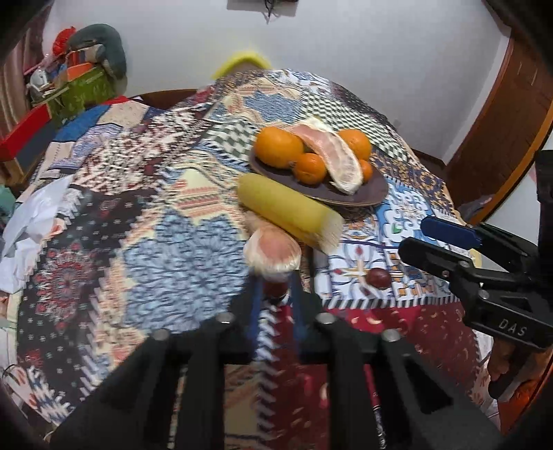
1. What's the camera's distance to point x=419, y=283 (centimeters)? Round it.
18 cm from the camera.
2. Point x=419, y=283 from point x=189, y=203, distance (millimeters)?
~246 mm
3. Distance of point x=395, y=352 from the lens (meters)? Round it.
Roughly 0.05 m.
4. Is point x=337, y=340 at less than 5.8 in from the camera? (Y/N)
Y
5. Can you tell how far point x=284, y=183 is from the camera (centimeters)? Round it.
The camera is 25 cm from point x=284, y=183.
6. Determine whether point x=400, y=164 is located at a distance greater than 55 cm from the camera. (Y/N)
N
